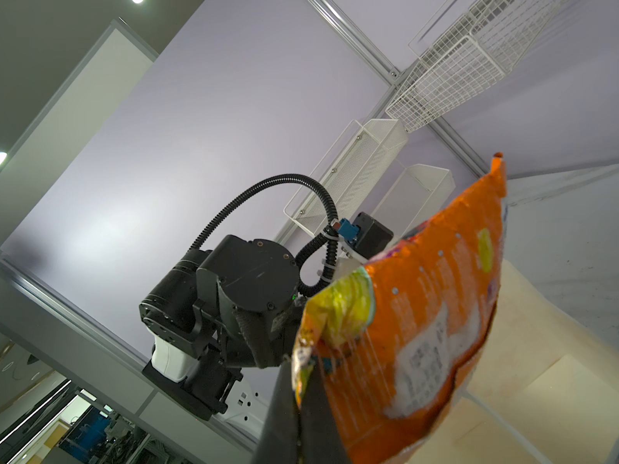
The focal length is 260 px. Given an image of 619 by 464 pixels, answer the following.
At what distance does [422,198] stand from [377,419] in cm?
75.6

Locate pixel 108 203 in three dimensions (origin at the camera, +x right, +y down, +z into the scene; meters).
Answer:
(-0.529, -0.069, 0.654)

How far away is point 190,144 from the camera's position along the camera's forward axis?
2.221 feet

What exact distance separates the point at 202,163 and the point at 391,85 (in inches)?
22.54

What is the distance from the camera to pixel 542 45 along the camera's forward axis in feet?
1.600

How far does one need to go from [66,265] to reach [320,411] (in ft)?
2.818

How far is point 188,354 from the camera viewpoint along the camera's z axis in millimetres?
231

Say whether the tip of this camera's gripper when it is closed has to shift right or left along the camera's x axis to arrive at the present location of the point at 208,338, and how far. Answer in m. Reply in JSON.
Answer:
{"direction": "left", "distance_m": 0.086}

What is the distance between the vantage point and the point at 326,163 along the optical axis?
73.8 centimetres

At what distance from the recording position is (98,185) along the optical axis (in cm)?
64.7

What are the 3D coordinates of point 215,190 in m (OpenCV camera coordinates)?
(-0.258, -0.106, 0.696)

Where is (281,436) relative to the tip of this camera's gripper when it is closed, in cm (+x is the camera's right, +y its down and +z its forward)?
(-0.1, -0.2, -3.3)

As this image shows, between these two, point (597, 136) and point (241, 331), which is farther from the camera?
point (597, 136)

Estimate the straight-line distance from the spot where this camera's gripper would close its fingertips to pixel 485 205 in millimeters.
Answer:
91

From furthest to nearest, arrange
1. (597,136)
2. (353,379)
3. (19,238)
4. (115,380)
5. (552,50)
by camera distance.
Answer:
1. (115,380)
2. (19,238)
3. (597,136)
4. (552,50)
5. (353,379)

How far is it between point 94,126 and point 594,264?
4.136ft

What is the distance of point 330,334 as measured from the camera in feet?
0.270

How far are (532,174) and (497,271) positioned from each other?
81.9cm

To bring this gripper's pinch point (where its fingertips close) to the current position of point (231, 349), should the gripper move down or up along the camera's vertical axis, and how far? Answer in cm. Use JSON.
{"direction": "down", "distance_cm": 4.4}

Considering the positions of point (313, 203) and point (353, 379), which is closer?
point (353, 379)

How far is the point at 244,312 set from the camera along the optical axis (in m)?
0.165

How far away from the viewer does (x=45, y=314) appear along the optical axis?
80.7cm

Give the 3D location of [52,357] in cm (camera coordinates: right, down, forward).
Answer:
(-85.1, 38.9, 82.6)

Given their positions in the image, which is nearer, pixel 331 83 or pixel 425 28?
pixel 425 28

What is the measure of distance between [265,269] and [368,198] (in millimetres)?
621

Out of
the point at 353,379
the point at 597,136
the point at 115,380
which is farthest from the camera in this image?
the point at 115,380

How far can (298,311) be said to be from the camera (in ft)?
0.789
